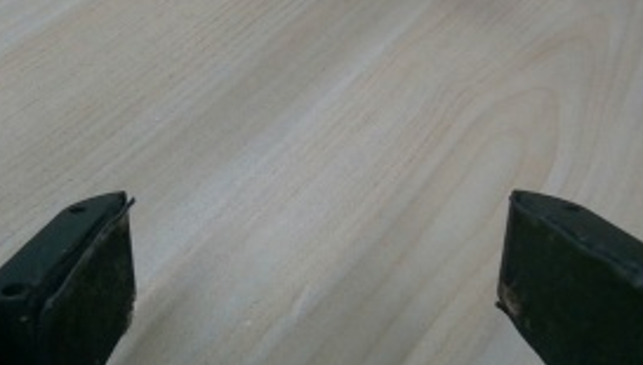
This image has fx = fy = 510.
Input: Hey, which is nearer the camera, the spot at pixel (3,97) or the spot at pixel (632,78)?
A. the spot at pixel (632,78) B. the spot at pixel (3,97)
Output: B
Input: Is it the case that the spot at pixel (8,187) lies farther from the camera than the spot at pixel (604,250)?
A. No B. Yes
Output: B
Input: From the camera, how far is the spot at pixel (81,62)?
A. 14.3 cm B. 3.6 cm C. 9.0 cm D. 5.7 cm
Output: A
Input: Camera distance of the spot at pixel (476,203)?
A. 7.1 cm B. 14.2 cm
Output: B
